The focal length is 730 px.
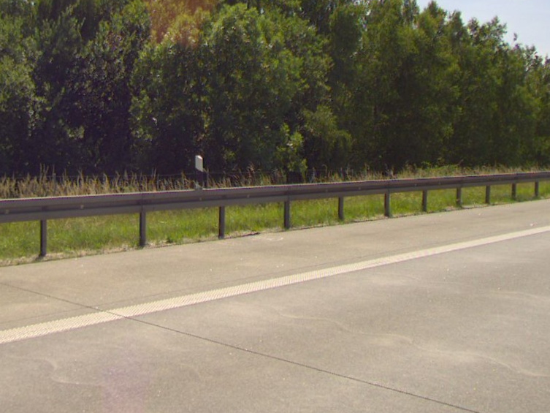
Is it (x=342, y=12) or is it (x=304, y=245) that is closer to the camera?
(x=304, y=245)

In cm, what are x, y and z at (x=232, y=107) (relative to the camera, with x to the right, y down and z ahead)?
(-127, -285, 2214)

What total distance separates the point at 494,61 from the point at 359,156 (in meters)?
16.7

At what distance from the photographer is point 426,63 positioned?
158 feet

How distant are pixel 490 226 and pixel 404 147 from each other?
32.8 metres

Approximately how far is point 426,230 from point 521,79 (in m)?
57.5

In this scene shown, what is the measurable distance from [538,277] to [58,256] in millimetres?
5797

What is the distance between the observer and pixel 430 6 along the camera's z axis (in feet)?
185

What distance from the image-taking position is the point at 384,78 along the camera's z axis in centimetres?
4800

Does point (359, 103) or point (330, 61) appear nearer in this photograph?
point (330, 61)

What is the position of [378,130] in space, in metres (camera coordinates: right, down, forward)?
(6.44, -4.81, 49.82)

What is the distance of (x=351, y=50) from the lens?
140 feet

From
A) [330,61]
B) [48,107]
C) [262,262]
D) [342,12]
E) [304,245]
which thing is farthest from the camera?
[342,12]

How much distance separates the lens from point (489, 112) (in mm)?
56442

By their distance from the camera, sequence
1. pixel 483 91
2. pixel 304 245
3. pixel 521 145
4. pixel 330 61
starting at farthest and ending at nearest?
1. pixel 521 145
2. pixel 483 91
3. pixel 330 61
4. pixel 304 245

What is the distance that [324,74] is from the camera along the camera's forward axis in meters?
37.6

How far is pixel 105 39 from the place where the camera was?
27.8 m

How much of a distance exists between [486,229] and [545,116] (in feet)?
203

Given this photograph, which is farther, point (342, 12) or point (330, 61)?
point (342, 12)

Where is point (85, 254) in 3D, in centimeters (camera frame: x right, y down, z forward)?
(-260, 67, 991)

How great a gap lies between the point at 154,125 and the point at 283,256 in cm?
1299

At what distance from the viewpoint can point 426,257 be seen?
10.8m

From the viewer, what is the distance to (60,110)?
28.6 m
